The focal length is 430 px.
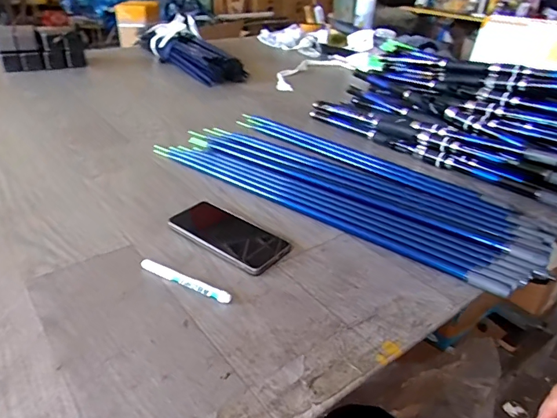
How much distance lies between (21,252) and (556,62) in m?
1.27

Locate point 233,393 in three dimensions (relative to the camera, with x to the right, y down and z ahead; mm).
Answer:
(-39, 160, 371)

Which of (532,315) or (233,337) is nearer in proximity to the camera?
(233,337)

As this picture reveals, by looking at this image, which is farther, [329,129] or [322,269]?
[329,129]

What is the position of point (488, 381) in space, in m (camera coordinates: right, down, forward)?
(0.513, 0.422, 1.053)

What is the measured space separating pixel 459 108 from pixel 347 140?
231 mm

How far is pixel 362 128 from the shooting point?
915 millimetres

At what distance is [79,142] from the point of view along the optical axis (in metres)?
0.81

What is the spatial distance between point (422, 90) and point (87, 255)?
75.0 centimetres

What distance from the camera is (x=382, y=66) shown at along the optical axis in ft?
3.53

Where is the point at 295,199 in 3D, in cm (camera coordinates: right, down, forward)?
(2.6, -1.5, 65.3)

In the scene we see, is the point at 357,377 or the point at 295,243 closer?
the point at 357,377

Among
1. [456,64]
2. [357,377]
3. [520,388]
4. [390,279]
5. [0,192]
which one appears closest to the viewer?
[357,377]

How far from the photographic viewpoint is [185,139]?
33.09 inches

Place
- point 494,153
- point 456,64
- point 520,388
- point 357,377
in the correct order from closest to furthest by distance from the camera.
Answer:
point 357,377 < point 494,153 < point 456,64 < point 520,388

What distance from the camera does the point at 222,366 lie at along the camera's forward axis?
15.59 inches

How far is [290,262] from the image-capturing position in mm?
531

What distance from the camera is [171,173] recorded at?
0.72 metres

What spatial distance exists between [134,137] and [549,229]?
0.75m

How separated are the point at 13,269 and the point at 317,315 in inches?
13.91

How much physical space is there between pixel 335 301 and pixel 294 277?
0.195 feet

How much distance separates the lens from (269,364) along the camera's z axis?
39.9cm

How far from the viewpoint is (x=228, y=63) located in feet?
4.00
